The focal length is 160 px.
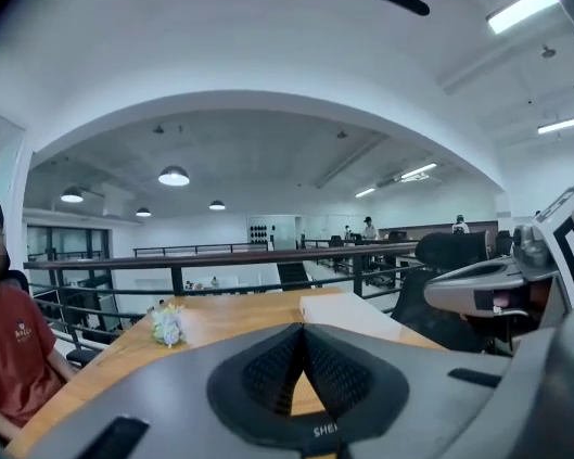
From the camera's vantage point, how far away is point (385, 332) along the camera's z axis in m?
0.35

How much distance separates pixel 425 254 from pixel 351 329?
52.2 centimetres

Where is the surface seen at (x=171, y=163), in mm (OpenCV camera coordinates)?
(-2816, -1649, 3520)

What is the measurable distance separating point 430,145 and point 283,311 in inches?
92.62

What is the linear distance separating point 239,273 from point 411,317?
5.45 metres

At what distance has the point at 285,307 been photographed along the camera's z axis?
68.5cm

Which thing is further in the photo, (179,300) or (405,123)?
(405,123)

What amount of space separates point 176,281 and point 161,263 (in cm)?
15.0

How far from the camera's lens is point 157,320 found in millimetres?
392

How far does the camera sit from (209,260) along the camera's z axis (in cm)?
93.9

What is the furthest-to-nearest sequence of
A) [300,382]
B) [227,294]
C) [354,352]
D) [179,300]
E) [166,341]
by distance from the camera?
[227,294]
[179,300]
[166,341]
[300,382]
[354,352]

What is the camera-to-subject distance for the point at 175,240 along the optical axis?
16.975 ft

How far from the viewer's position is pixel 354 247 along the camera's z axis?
3.737 ft

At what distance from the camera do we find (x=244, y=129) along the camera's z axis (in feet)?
9.48

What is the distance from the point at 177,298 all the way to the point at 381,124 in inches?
83.29

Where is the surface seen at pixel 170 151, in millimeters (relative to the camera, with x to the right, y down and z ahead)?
(-2559, -1746, 3106)

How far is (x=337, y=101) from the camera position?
1.14 meters

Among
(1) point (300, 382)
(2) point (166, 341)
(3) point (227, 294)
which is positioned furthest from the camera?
(3) point (227, 294)

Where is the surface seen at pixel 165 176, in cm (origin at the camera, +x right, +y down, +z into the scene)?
(-196.3, -88.2, 232.1)

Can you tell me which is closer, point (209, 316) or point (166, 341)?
point (166, 341)

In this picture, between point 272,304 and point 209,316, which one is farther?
point 272,304

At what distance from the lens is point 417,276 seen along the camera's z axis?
25.77 inches

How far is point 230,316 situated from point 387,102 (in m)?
2.15
